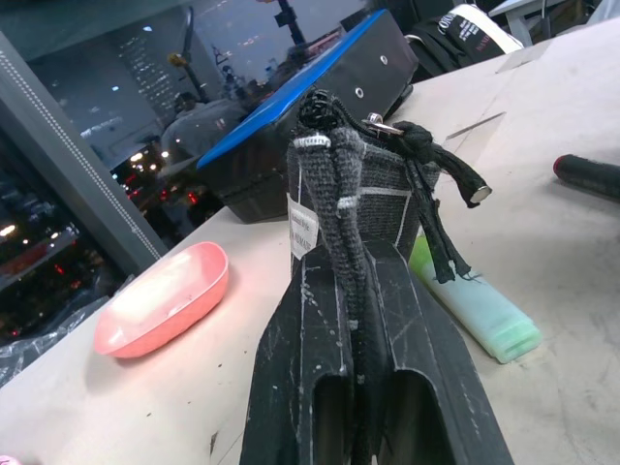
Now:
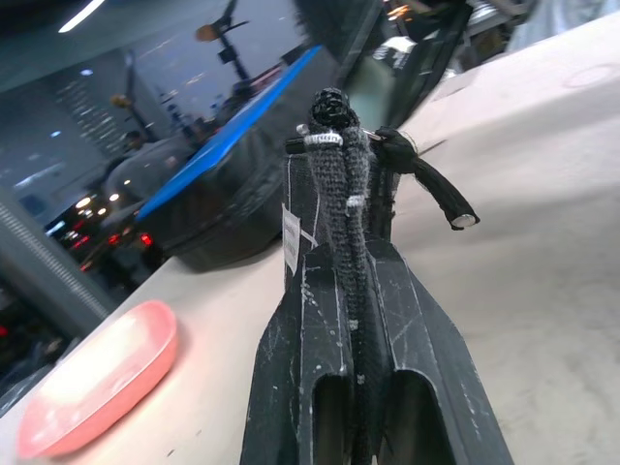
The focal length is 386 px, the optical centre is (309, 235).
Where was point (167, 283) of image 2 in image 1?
[218, 229]
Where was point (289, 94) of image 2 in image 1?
[349, 56]
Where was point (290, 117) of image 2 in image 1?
[349, 80]
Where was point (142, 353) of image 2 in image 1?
[196, 285]
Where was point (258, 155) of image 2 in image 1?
hidden
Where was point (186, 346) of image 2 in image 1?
[236, 283]
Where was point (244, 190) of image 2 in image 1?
hidden
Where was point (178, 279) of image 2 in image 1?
[229, 226]
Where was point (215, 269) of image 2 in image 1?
[264, 221]
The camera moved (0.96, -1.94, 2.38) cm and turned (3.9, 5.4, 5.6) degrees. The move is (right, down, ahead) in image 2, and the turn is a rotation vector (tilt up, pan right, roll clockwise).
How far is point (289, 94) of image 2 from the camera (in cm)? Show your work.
Same point in image 1: (349, 56)
Lens distortion: small
Without the rotation = (349, 56) rotated by (-3.9, -5.4, -5.6) degrees = (296, 86)
Parallax in y = 86 - 94 = -8 px, too small to triangulate
Depth ≈ 47.7 cm
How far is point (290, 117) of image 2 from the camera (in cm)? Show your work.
Same point in image 1: (349, 80)
Lens distortion: small
Without the rotation = (349, 80) rotated by (-3.9, -5.4, -5.6) degrees = (298, 109)
Parallax in x = 298 - 290 = 8 px, too small to triangulate
Depth ≈ 46.3 cm
